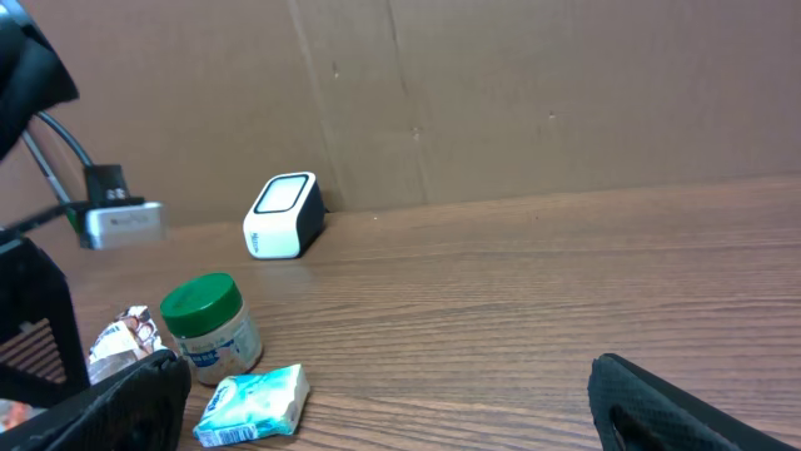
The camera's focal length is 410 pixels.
Suppose someone nudged the green-lidded jar farther from the gripper. In the camera's view, would it shift right or left?
left
If a curtain were drawn across the photo starting from the right edge, would the green-lidded jar be hidden before the centre is?
no
Reading the picture downward from its upper edge, which comes last, the small teal packet near (x=254, y=407) or the green-lidded jar?
the small teal packet
